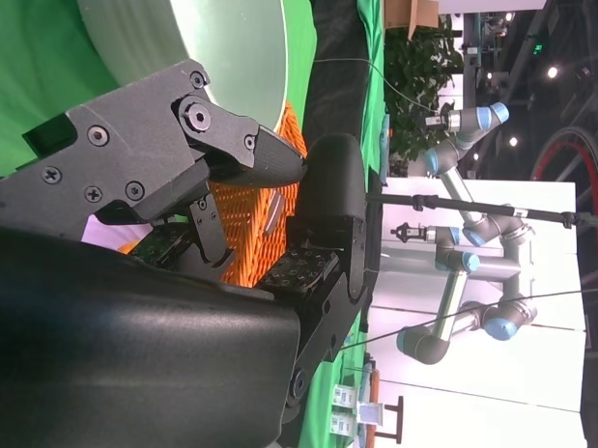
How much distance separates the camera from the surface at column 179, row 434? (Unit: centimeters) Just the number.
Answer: 7.8
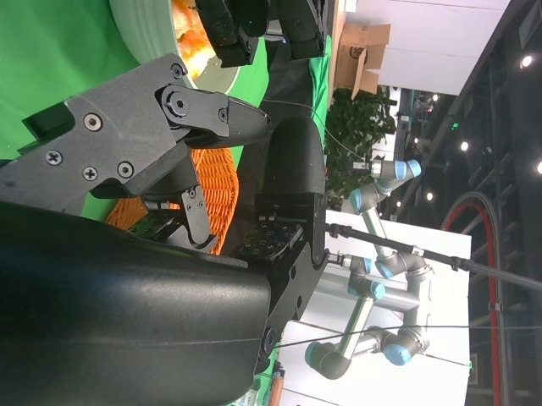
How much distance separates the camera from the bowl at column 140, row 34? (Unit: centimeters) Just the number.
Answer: 30.4
